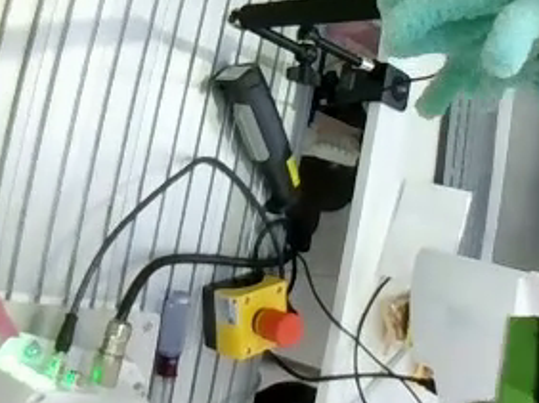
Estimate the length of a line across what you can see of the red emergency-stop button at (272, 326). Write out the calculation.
Physical span ≈ 4.7 cm
Edge pixels: (255, 324), (300, 331)
Apparent span = sqrt((300 - 255)^2 + (331 - 324)^2) = 46 px
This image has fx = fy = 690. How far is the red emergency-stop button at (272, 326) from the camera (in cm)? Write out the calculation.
Distance = focal length * physical span / apparent span = 690 * 4.7 / 46 = 70.5 cm
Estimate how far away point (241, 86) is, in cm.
66.1
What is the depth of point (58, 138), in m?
0.534
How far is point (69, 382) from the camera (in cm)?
50.1
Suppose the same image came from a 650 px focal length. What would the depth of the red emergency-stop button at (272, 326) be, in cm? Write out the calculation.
Distance = focal length * physical span / apparent span = 650 * 4.7 / 46 = 66.4 cm
